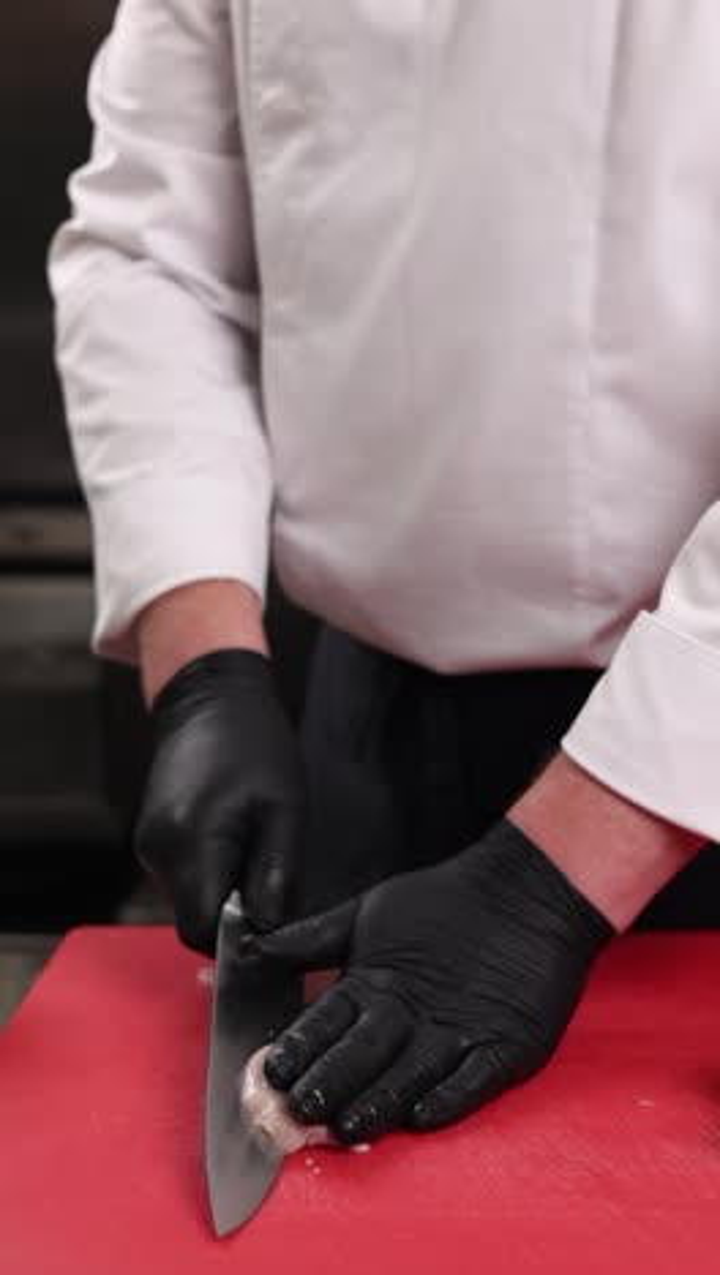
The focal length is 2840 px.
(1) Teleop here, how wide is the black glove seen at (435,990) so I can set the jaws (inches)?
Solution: 3.9 inches
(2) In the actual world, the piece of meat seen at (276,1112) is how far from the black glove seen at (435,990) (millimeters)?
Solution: 92 millimeters
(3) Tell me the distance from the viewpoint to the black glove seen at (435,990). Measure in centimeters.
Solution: 118.0 centimeters
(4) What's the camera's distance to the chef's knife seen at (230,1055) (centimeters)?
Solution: 117.0 centimeters
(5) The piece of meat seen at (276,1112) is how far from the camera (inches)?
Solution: 44.5 inches
